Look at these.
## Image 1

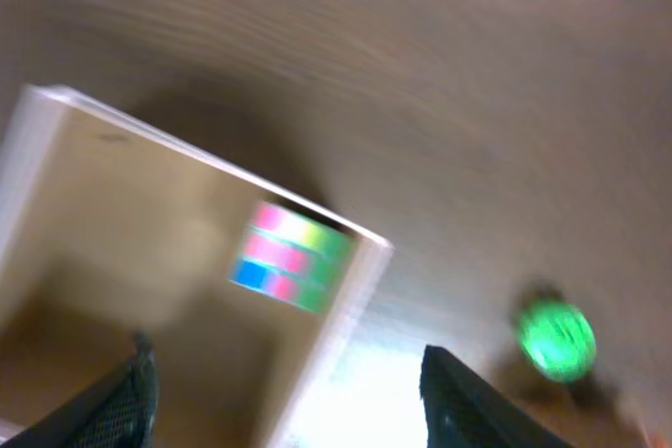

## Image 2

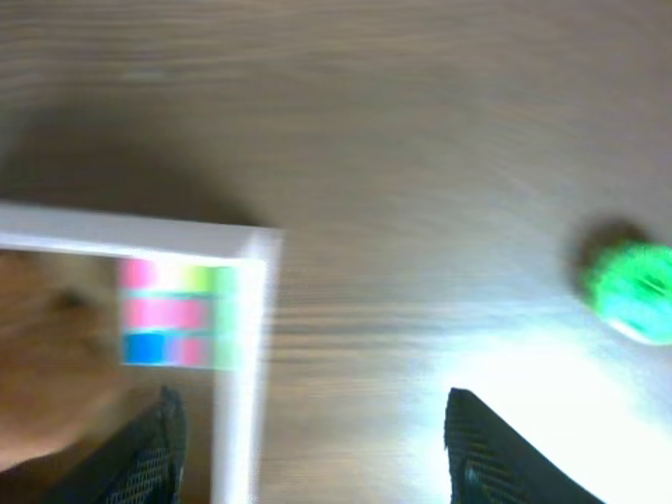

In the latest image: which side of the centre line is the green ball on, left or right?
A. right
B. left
A.
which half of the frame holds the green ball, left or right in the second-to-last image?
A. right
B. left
A.
